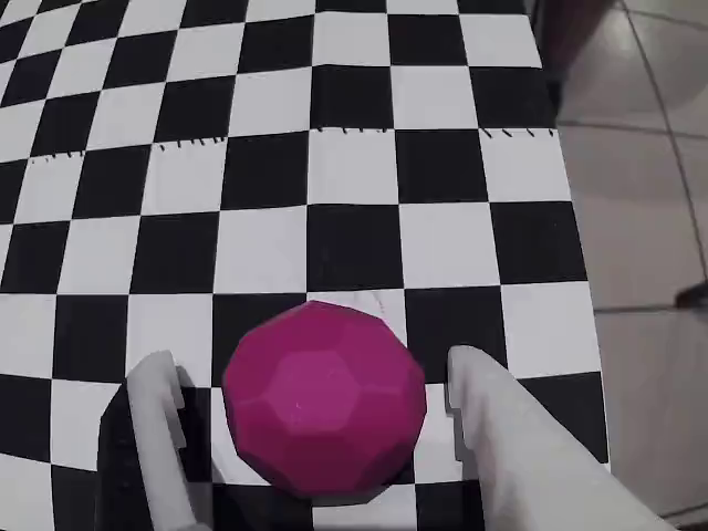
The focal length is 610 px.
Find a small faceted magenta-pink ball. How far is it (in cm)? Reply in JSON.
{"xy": [325, 387], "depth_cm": 8.5}
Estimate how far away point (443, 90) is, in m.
0.146
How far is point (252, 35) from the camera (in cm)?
15.0
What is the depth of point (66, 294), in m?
0.120
